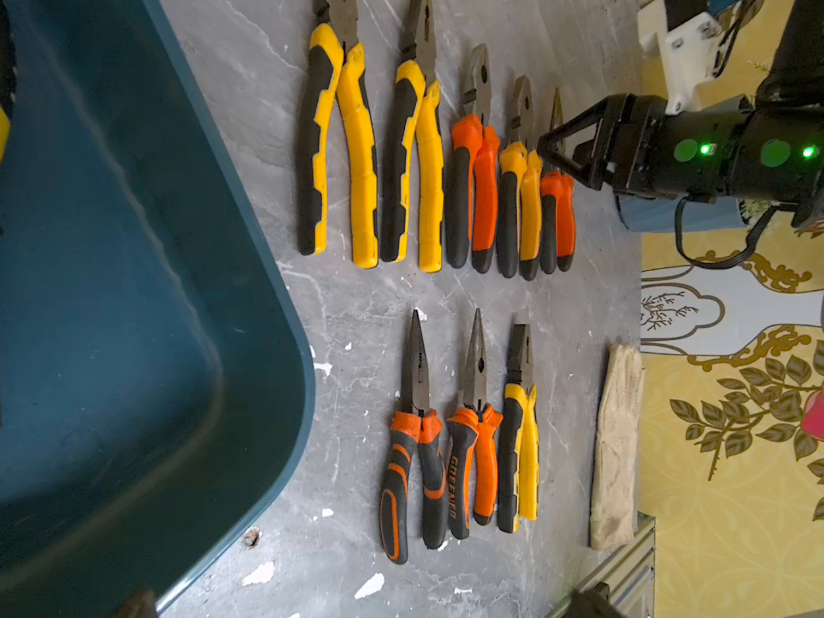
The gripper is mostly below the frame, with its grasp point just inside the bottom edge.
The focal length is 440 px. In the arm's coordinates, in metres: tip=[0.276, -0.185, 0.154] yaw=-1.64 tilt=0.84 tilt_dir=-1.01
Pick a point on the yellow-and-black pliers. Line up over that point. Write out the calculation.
Yellow-and-black pliers: at (417, 90)
Where the gripper would land: (153, 483)
Error right in the picture ≈ 0.165 m
Error up in the picture ≈ 0.217 m
Picture right, in the arm's axes = (cos(yaw), sin(yaw)) = (cos(-1.64), sin(-1.64)) = (-0.069, -0.998)
Picture up, in the arm's axes = (-sin(yaw), cos(yaw)) = (0.998, -0.069)
Move = error right × picture right + error up × picture up = 0.165 × (-0.069, -0.998) + 0.217 × (0.998, -0.069) = (0.205, -0.180) m
New position = tip + move = (0.276, -0.185) + (0.205, -0.180) = (0.481, -0.365) m
Distance to move = √(0.205² + (-0.180)²) = 0.273 m
Lined up already (within 0.02 m)? 0.273 ≥ 0.02, so no
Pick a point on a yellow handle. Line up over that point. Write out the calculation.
Yellow handle: at (426, 128)
Where the gripper would land: (153, 483)
Error right in the picture ≈ 0.180 m
Error up in the picture ≈ 0.200 m
Picture right, in the arm's axes = (cos(yaw), sin(yaw)) = (cos(-1.64), sin(-1.64)) = (-0.069, -0.998)
Picture up, in the arm's axes = (-sin(yaw), cos(yaw)) = (0.998, -0.069)
Move = error right × picture right + error up × picture up = 0.180 × (-0.069, -0.998) + 0.200 × (0.998, -0.069) = (0.187, -0.193) m
New position = tip + move = (0.276, -0.185) + (0.187, -0.193) = (0.463, -0.378) m
Distance to move = √(0.187² + (-0.193)²) = 0.269 m
Lined up already (within 0.02 m)? 0.269 ≥ 0.02, so no
